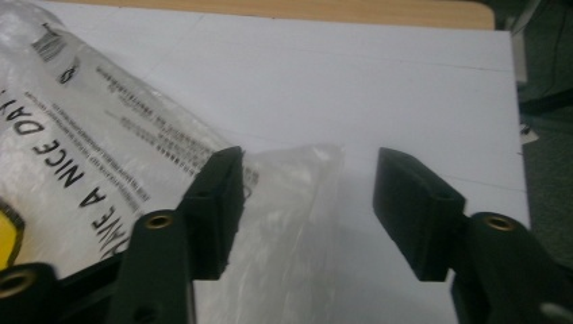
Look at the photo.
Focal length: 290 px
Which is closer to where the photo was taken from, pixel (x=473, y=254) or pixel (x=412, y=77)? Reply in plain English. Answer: Looking at pixel (x=473, y=254) and pixel (x=412, y=77), what sits nearer the lens is pixel (x=473, y=254).
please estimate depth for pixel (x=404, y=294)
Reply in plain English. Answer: Along the camera's viewing axis, pixel (x=404, y=294) is 5.2 inches out.
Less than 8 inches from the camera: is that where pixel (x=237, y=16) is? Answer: no
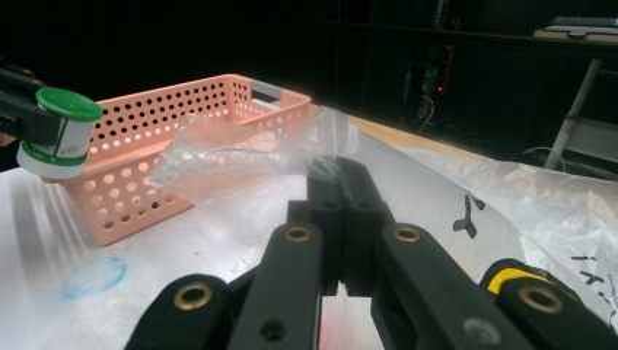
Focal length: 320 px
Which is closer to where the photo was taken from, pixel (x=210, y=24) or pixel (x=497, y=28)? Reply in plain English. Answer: Looking at pixel (x=210, y=24) and pixel (x=497, y=28), what sits nearer the lens is pixel (x=210, y=24).
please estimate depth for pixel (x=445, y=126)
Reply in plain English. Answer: Along the camera's viewing axis, pixel (x=445, y=126) is 76.6 inches out.
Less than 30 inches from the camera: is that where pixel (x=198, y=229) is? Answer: yes
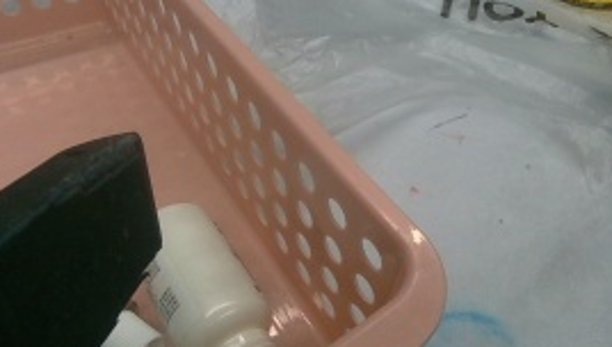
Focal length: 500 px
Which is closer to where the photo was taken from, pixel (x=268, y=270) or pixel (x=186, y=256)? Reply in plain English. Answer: Looking at pixel (x=268, y=270) and pixel (x=186, y=256), what sits nearer the lens is pixel (x=186, y=256).
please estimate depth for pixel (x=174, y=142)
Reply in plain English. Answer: Along the camera's viewing axis, pixel (x=174, y=142) is 9.5 inches out.
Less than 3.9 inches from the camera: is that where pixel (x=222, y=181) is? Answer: no
